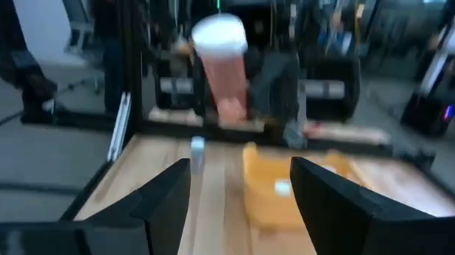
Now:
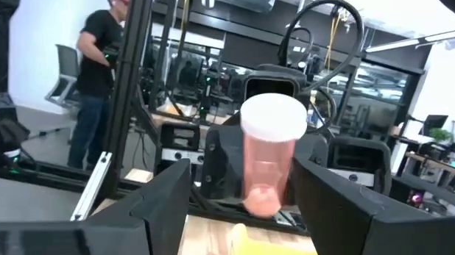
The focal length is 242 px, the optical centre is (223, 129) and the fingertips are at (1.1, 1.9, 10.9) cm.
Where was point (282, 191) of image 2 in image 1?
[244, 99]
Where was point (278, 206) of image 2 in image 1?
[243, 112]
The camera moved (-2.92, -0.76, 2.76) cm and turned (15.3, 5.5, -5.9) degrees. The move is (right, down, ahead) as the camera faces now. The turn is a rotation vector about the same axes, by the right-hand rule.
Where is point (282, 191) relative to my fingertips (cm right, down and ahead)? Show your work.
Match in image 1: (244, 99)
Lens distortion: small
With the camera's turn undone = (244, 99) rotated by (-15.3, -5.5, 5.9) degrees = (220, 165)
Parallax in x = 220 - 282 = -62 px
Pixels from centre = 220 - 223 = -3 px
Depth = (focal length · move right - pixels from centre · move ahead) / parallax = (242 · (-2.92) - (-3) · 2.76) / (-62) = (-706.64 - (-8.28)) / (-62) = -698.36 / (-62) = 11.3 cm
Right of the camera = (x - centre x) · depth / focal length = (282 - 223) · 11.3 / 242 = 2.8 cm
Down from the camera = (y - centre y) · depth / focal length = (191 - 129) · 11.3 / 242 = 2.9 cm
Offset = (right, down, depth) - fingertips = (2.8, 2.9, 11.3) - (1.1, 1.9, 10.9) = (1.7, 1.0, 0.4) cm
Between the fingers? maybe
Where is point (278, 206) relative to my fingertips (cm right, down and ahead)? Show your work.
Match in image 1: (243, 112)
Lens distortion: small
With the camera's turn undone = (243, 112) rotated by (-15.3, -5.5, 5.9) degrees = (218, 178)
Parallax in x = 218 - 278 = -60 px
Pixels from centre = 218 - 223 = -5 px
Depth = (focal length · move right - pixels from centre · move ahead) / parallax = (242 · (-2.92) - (-5) · 2.76) / (-60) = (-706.64 - (-13.8)) / (-60) = -692.84 / (-60) = 11.5 cm
Right of the camera = (x - centre x) · depth / focal length = (278 - 223) · 11.5 / 242 = 2.6 cm
Down from the camera = (y - centre y) · depth / focal length = (206 - 129) · 11.5 / 242 = 3.7 cm
Offset = (right, down, depth) - fingertips = (2.6, 3.7, 11.5) - (1.1, 1.9, 10.9) = (1.5, 1.8, 0.6) cm
Between the fingers? no
